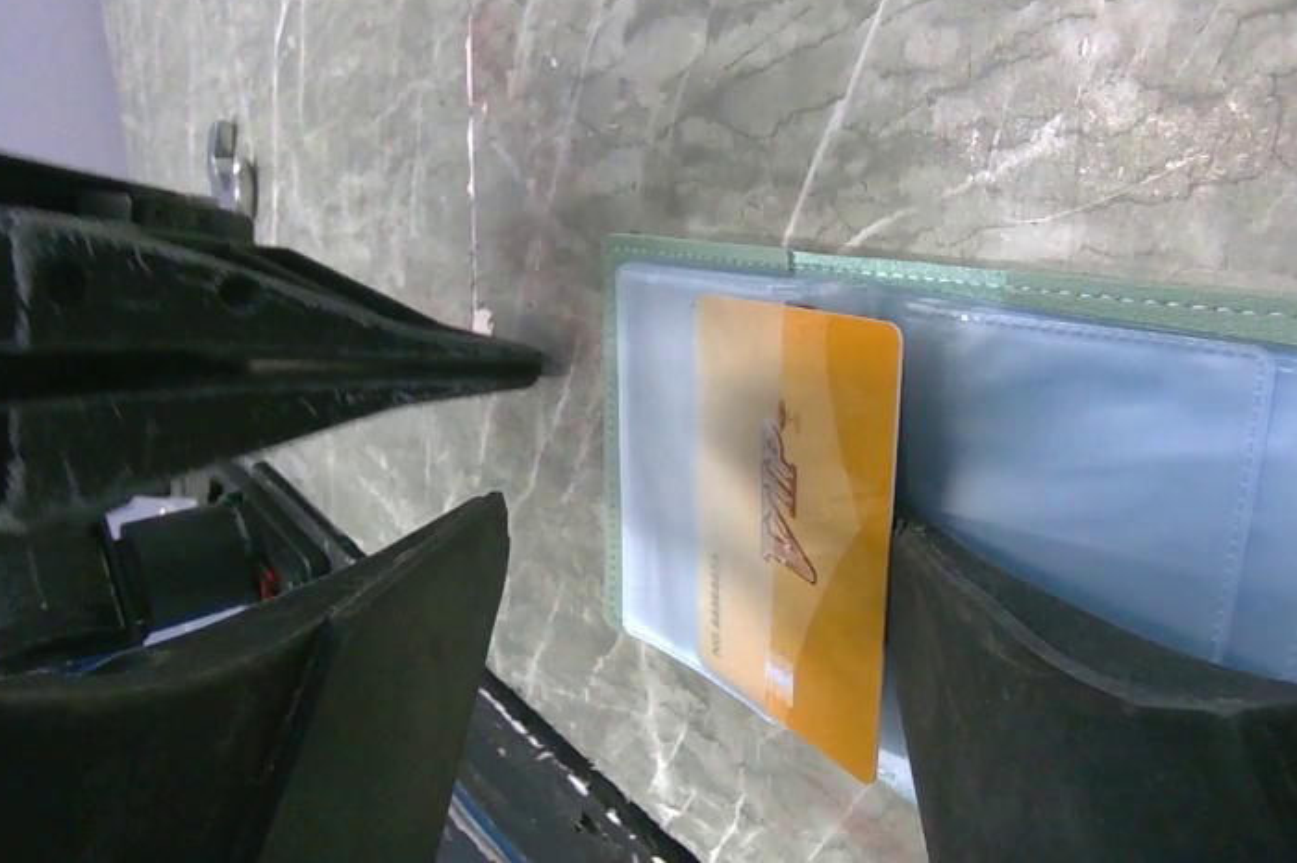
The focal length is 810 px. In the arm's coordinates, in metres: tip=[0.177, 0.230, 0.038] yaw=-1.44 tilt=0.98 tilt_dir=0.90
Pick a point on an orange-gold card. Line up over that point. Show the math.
Orange-gold card: pixel (799, 367)
Going straight down, the gripper lands at: (764, 491)
Error right in the picture ≈ 0.009 m
Error up in the picture ≈ 0.027 m
Picture right, in the arm's axes = (cos(yaw), sin(yaw)) = (cos(-1.44), sin(-1.44)) = (0.130, -0.991)
Picture up, in the arm's axes = (-sin(yaw), cos(yaw)) = (0.991, 0.130)
Move = error right · picture right + error up · picture up = 0.009 · (0.130, -0.991) + 0.027 · (0.991, 0.130) = (0.028, -0.005) m
Target = tip + move = (0.177, 0.230) + (0.028, -0.005) = (0.205, 0.225) m
Length of the move = √(0.028² + (-0.005)²) = 0.028 m
Already lined up (within 0.02 m)? 0.028 ≥ 0.02, so no
